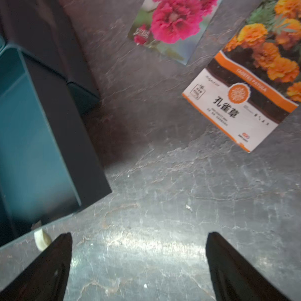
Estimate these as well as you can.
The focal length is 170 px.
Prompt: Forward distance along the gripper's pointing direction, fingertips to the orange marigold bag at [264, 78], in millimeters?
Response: 158 mm

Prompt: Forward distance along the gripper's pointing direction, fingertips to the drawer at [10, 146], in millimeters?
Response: 158 mm

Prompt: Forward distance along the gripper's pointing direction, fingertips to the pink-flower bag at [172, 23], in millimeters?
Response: 239 mm

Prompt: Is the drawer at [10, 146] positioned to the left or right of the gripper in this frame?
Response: left

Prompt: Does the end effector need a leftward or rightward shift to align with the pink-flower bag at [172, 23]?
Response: right

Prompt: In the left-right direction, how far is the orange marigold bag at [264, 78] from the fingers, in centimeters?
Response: 15.4 cm to the right

